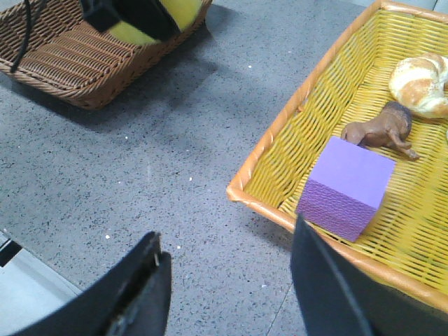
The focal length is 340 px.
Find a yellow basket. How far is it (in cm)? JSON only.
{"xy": [280, 161], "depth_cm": 34.5}
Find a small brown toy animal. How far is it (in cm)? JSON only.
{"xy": [381, 129], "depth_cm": 38.3}
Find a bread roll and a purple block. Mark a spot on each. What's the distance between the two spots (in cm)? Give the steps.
Bread roll: pixel (420, 84), depth: about 40.3 cm
Purple block: pixel (346, 185), depth: about 29.0 cm
Gap across the image: about 16.6 cm
Depth gap = 40.3 - 29.0 = 11.3 cm
Distance = sqrt(gap across the image^2 + depth gap^2) = sqrt(16.6^2 + 11.3^2) = 20.1 cm
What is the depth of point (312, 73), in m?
0.408
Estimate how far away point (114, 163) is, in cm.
40.8
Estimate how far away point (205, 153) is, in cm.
41.4
